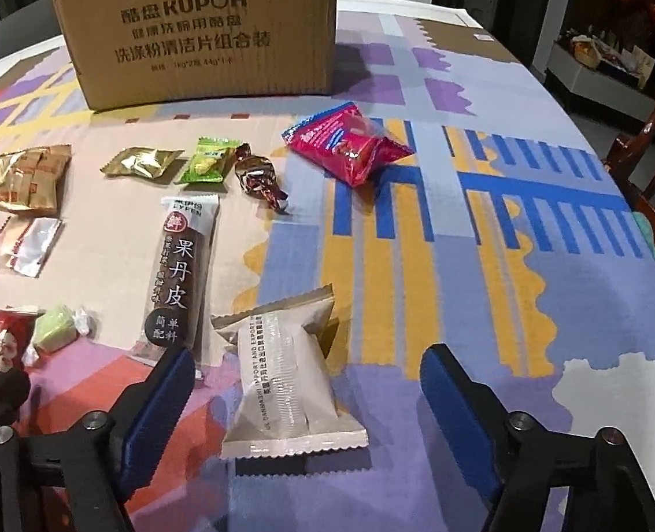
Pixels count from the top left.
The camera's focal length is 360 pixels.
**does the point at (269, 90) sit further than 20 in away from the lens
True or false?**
false

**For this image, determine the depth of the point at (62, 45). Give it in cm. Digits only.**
46.4

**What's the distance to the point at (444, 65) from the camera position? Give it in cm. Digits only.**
32.7

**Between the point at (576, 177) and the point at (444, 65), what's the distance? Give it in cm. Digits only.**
19.0

